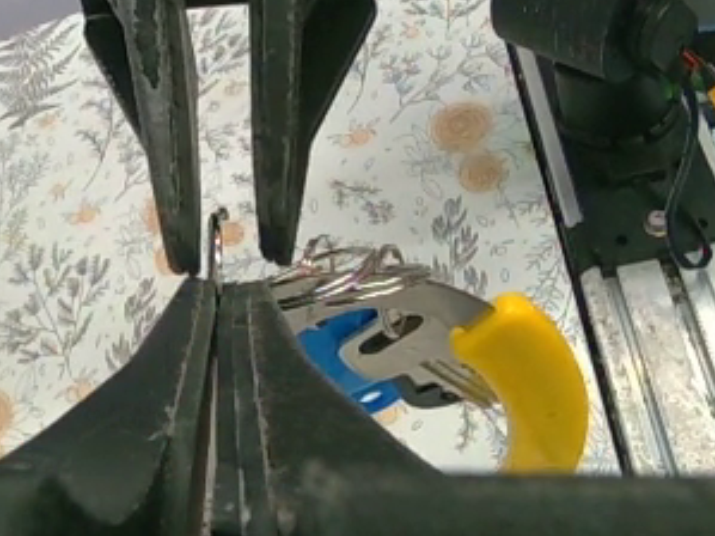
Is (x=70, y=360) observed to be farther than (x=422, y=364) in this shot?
Yes

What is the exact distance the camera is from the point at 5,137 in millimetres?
718

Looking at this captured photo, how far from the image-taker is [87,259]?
2.052 ft

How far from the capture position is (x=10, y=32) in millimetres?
851

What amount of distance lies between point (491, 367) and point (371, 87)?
0.480 metres

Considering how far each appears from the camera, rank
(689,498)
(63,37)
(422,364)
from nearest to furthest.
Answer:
(689,498) → (422,364) → (63,37)

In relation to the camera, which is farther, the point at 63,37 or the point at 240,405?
the point at 63,37

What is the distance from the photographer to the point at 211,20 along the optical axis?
2.369 ft

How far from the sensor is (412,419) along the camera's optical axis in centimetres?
50.5

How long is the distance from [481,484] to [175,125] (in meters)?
0.115

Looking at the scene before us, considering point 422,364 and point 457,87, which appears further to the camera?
point 457,87

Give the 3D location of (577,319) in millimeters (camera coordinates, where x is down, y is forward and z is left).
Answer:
(26, 511, -114)

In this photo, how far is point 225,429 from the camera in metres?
0.088

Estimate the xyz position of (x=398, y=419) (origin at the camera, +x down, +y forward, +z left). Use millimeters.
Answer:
(79, 507, -20)

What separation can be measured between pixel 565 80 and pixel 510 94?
8.3cm

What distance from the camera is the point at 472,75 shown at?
2.027ft

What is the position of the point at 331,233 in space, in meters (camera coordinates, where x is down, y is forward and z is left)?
(-0.022, 0.582, 0.017)

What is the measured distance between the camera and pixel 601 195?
1.755 ft

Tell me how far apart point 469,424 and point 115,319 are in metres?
0.237

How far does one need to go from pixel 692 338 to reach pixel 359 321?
0.359 meters

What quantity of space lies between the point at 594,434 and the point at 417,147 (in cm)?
21.2

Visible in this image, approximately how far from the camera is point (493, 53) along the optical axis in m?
0.622

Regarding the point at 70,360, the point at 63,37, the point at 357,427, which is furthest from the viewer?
the point at 63,37
